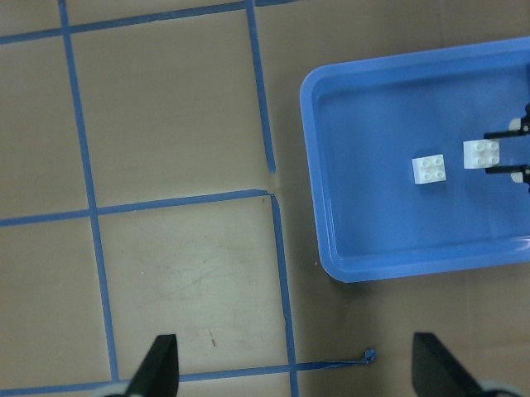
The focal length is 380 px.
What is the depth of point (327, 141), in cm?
49.6
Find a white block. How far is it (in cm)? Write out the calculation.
Position in the image: (429, 169)
Edges: (413, 171), (444, 167)
Size in pixels = √((444 − 413)² + (171 − 167)²) = 31 px
Physical size ≈ 3.7 cm
Distance = focal length × physical size ÷ size in pixels = 380 × 3.7 ÷ 31 = 45.4 cm
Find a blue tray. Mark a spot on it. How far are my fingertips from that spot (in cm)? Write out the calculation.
Where the fingertips would meet: at (296, 337), depth ≈ 16.0 cm
Blue tray: at (378, 113), depth ≈ 49.3 cm
Forward = object depth − fingertip depth = 49.3 − 16.0 = 33.3 cm
Right of the fingertips ≈ 13.0 cm
Down from the fingertips ≈ -16.9 cm
Straight-line distance = √(forward² + right² + down²) = √(33.3² + 13.0² + (-16.9)²) = 39.5 cm
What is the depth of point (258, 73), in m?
0.496
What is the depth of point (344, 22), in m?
0.491
